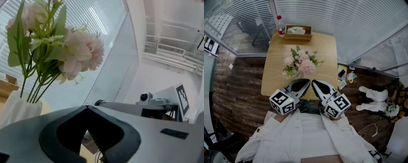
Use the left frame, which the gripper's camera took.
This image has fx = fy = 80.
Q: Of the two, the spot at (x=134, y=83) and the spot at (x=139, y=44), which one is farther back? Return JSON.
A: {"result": "spot at (x=134, y=83)"}
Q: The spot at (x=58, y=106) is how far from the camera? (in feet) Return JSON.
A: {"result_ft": 2.3}
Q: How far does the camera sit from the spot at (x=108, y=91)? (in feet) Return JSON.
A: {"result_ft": 4.7}
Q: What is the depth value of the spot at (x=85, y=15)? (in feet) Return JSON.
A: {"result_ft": 1.8}
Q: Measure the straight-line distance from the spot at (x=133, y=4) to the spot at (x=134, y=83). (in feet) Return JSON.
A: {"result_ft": 7.4}
